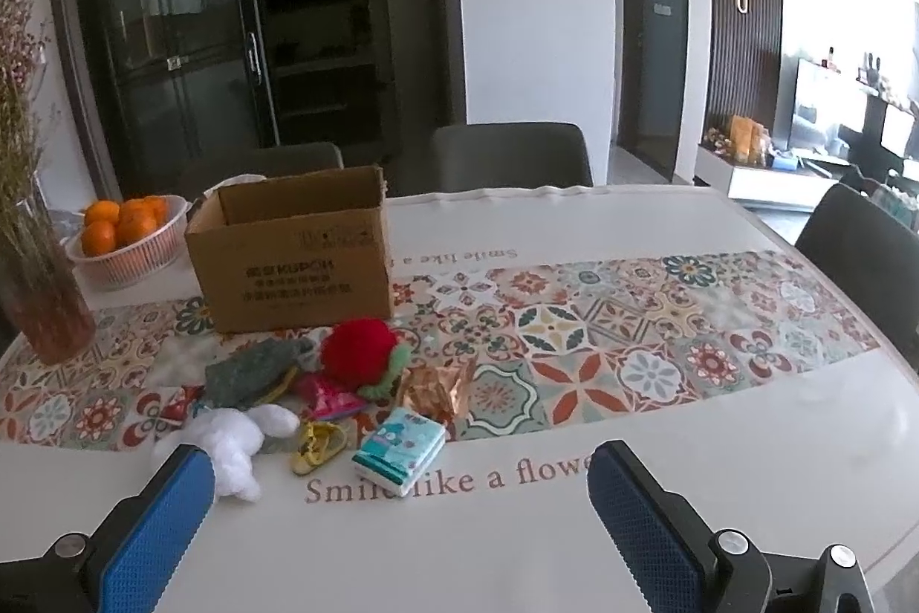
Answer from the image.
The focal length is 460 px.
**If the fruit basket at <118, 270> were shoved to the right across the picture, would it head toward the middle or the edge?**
The middle.

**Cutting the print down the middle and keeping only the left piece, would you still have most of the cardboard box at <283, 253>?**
Yes.

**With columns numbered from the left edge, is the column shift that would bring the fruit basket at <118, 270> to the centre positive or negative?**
Positive.

